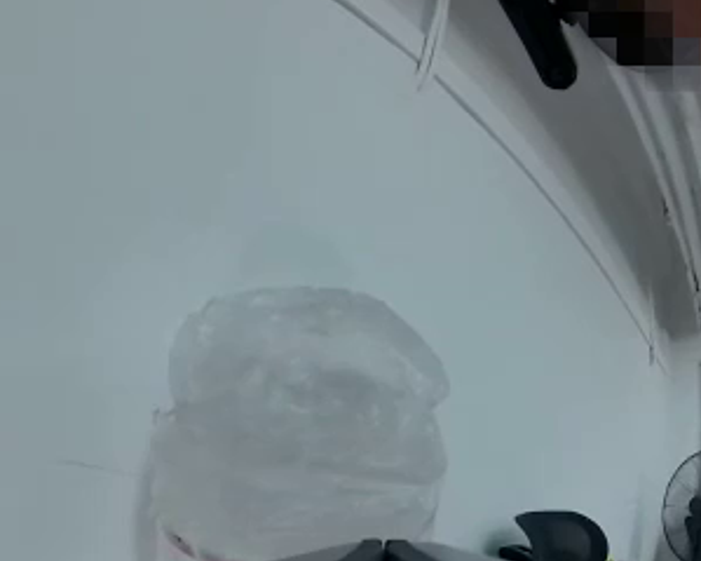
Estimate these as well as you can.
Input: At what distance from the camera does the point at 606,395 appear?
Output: 1158 mm.
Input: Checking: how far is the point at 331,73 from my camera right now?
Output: 661 mm.
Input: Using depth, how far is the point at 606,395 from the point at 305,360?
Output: 1453 mm.
